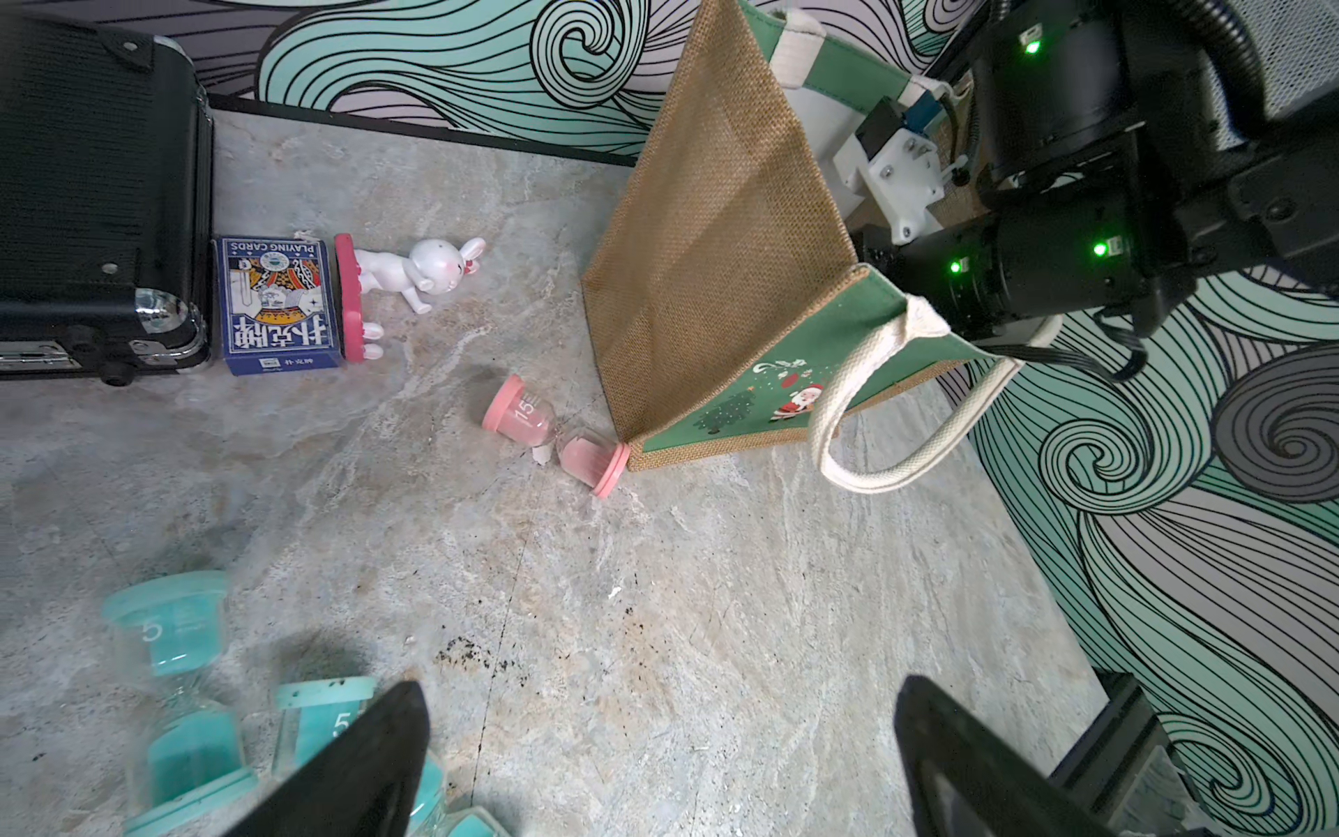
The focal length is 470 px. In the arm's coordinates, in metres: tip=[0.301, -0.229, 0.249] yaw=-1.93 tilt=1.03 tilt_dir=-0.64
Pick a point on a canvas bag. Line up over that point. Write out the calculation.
Canvas bag: at (741, 318)
Spot straight below the gripper: (498, 697)
Gap right in the picture ≈ 0.084 m
Gap up in the picture ≈ 0.176 m
Picture right, in the arm's axes = (cos(yaw), sin(yaw)) = (cos(-1.93), sin(-1.93)) = (-0.352, -0.936)
Picture up, in the arm's axes = (-sin(yaw), cos(yaw)) = (0.936, -0.352)
Move = gap right × picture right + gap up × picture up = 0.084 × (-0.352, -0.936) + 0.176 × (0.936, -0.352) = (0.135, -0.141) m
Goal = tip + move = (0.301, -0.229) + (0.135, -0.141) = (0.436, -0.370) m
Length of the move = √(0.135² + (-0.141)²) = 0.195 m
Already lined up (within 0.02 m)? 0.195 ≥ 0.02, so no
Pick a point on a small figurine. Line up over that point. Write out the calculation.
Small figurine: at (429, 271)
Spot straight below the gripper: (498, 697)
Gap right in the picture ≈ -0.093 m
Gap up in the picture ≈ 0.259 m
Picture right, in the arm's axes = (cos(yaw), sin(yaw)) = (cos(-1.93), sin(-1.93)) = (-0.352, -0.936)
Picture up, in the arm's axes = (-sin(yaw), cos(yaw)) = (0.936, -0.352)
Move = gap right × picture right + gap up × picture up = -0.093 × (-0.352, -0.936) + 0.259 × (0.936, -0.352) = (0.275, -0.004) m
Goal = tip + move = (0.301, -0.229) + (0.275, -0.004) = (0.576, -0.233) m
Length of the move = √(0.275² + (-0.004)²) = 0.275 m
Already lined up (within 0.02 m)? 0.275 ≥ 0.02, so no
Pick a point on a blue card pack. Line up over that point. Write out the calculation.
Blue card pack: at (276, 289)
Spot straight below the gripper: (498, 697)
Gap right in the picture ≈ -0.178 m
Gap up in the picture ≈ 0.223 m
Picture right, in the arm's axes = (cos(yaw), sin(yaw)) = (cos(-1.93), sin(-1.93)) = (-0.352, -0.936)
Picture up, in the arm's axes = (-sin(yaw), cos(yaw)) = (0.936, -0.352)
Move = gap right × picture right + gap up × picture up = -0.178 × (-0.352, -0.936) + 0.223 × (0.936, -0.352) = (0.271, 0.088) m
Goal = tip + move = (0.301, -0.229) + (0.271, 0.088) = (0.572, -0.141) m
Length of the move = √(0.271² + 0.088²) = 0.285 m
Already lined up (within 0.02 m)? 0.285 ≥ 0.02, so no
